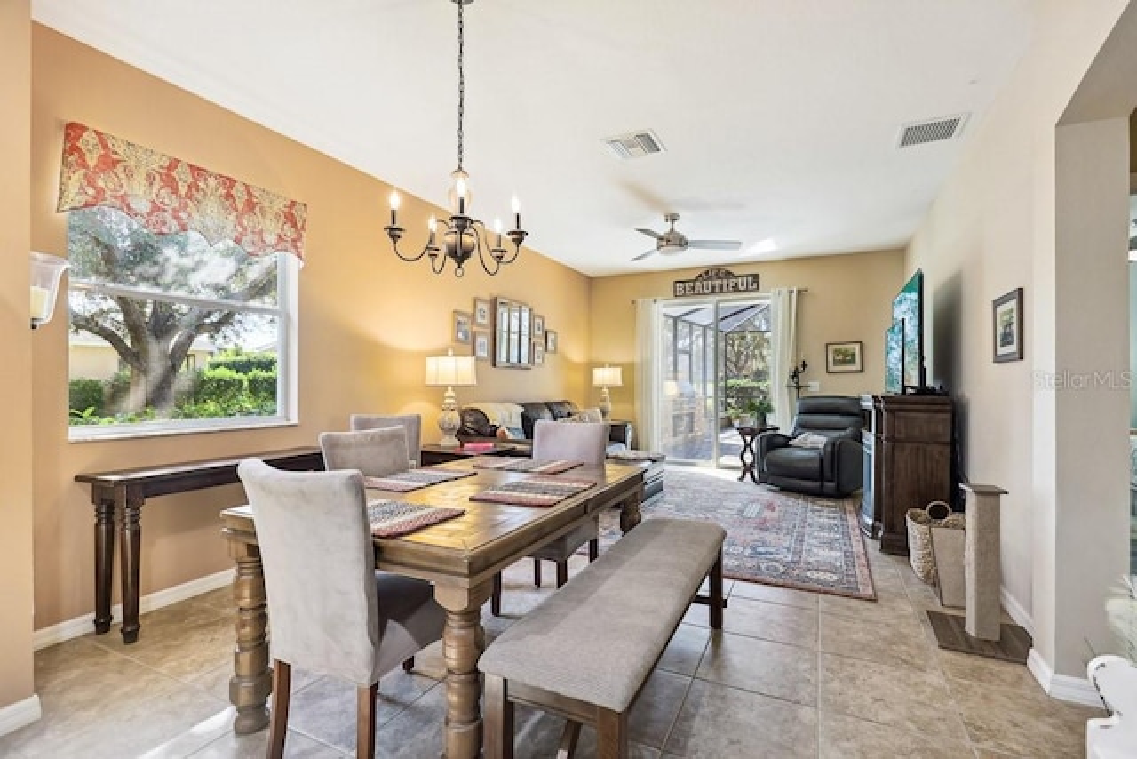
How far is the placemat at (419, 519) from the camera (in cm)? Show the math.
Edge pixels: (367, 513), (464, 513)
True size ~ 31.4 cm
Size in pixels = 464 - 367 = 97 px
Focal length ~ 520 px
Distance from the camera = focal length * true size / size in pixels = 520 * 31.4 / 97 = 168.3 cm
